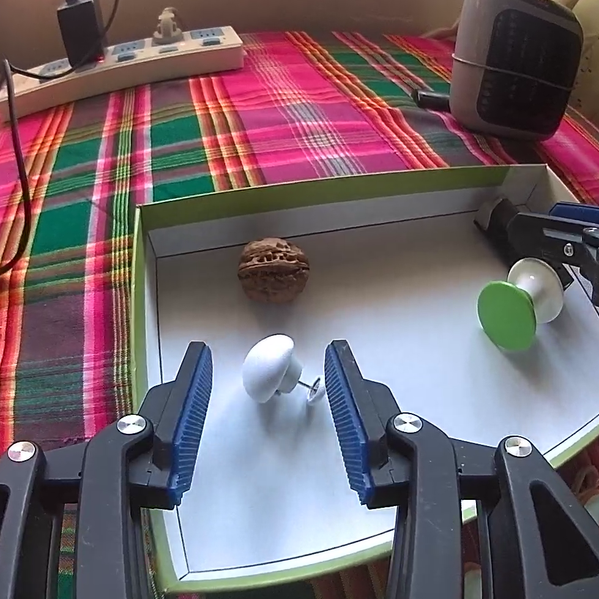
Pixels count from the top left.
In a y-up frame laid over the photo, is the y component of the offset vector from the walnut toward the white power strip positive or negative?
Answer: positive
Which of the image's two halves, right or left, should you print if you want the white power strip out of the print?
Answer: right
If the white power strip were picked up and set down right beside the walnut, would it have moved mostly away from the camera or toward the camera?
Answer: toward the camera
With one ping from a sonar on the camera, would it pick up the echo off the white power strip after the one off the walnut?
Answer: yes
